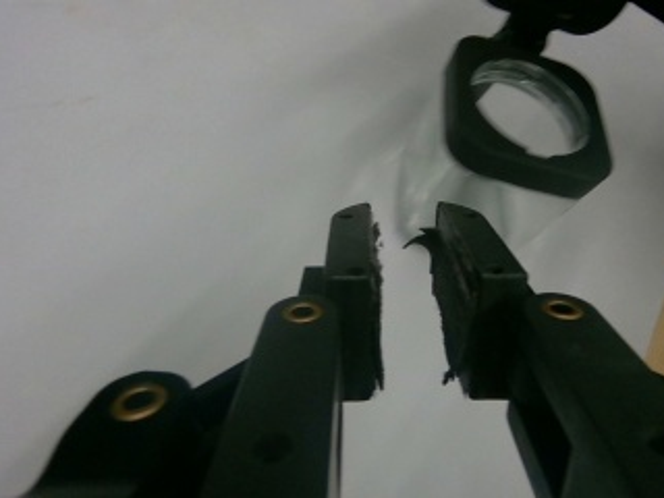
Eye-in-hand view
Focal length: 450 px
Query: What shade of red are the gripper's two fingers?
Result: The gripper's fingers are not red; they are black.
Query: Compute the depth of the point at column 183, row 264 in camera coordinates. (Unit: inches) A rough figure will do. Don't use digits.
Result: eight inches
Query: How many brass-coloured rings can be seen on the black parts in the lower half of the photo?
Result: Three brass-coloured rings
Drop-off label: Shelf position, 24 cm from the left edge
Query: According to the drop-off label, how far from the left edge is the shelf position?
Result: The label puts the shelf position 24 cm from the left edge.
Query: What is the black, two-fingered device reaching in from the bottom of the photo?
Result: Gripper
